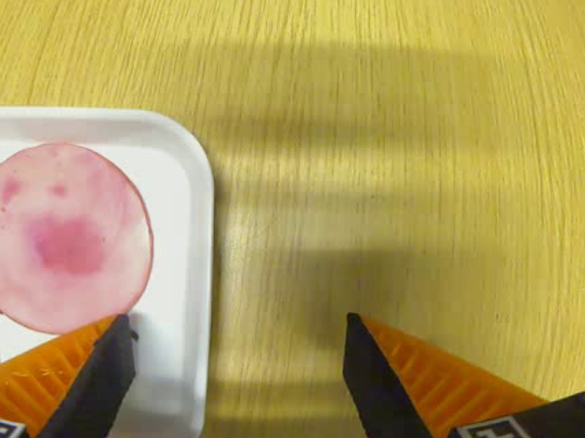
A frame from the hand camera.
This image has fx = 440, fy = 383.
Question: How far does the camera sit from the white square plate at pixel (182, 262) (inches)? Just the number.
Answer: 6.3

Question: Does the gap between the lens and the spot at pixel (260, 230) exceed 12 inches?
Answer: No.

Question: Please report the distance between the lens and the spot at pixel (324, 173). (Unit: inches) Just the number.
Answer: 6.8

Question: Kindly provide the distance between the white square plate at pixel (182, 262) and the spot at pixel (260, 230). (Unit: inches) Just the number.
Answer: 1.3

